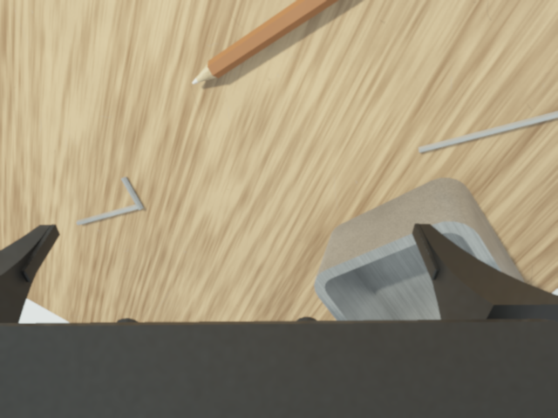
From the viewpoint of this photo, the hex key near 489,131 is 0.202 m away.
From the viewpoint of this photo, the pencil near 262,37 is 0.206 m away.
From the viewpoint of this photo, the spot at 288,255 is 0.282 m away.
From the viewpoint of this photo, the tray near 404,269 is 0.256 m away.
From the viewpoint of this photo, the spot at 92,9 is 0.237 m away.
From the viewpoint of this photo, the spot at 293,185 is 0.254 m away.
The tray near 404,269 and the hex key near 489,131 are 0.098 m apart.
